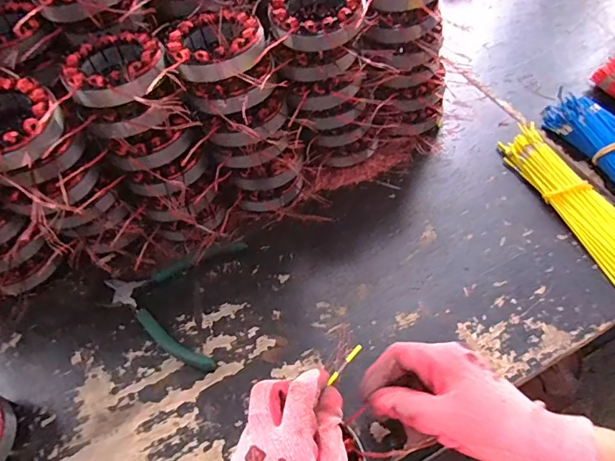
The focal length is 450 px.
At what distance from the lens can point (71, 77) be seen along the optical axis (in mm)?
375

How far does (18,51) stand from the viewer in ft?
1.357

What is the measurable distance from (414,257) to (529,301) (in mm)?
114

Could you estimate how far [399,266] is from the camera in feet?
1.493

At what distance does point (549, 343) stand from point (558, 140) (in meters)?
0.254

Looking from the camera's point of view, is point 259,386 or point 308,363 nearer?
point 259,386

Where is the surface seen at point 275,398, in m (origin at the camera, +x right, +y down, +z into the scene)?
(-0.022, 0.117, 0.312)

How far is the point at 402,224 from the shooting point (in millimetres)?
483

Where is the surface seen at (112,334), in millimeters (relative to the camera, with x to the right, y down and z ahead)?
(-190, 101, 441)

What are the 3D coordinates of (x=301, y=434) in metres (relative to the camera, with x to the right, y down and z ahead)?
(-0.004, 0.129, 0.284)

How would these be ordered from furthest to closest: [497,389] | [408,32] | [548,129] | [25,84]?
[548,129] > [408,32] > [25,84] > [497,389]

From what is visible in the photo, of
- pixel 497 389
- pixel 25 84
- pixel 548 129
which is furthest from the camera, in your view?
pixel 548 129

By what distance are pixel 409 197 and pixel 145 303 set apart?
302 mm

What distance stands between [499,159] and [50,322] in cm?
51.7

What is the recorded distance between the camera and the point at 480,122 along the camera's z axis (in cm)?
55.4

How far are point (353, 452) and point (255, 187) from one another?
0.270 metres

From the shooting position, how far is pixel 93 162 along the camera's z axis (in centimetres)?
42.2

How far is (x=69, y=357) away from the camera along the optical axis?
1.424 feet

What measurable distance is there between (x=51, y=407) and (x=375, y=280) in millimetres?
317

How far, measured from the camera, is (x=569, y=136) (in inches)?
19.89

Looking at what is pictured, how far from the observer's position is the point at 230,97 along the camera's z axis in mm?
399

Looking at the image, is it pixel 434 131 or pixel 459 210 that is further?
pixel 434 131

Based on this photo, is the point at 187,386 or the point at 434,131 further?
the point at 434,131
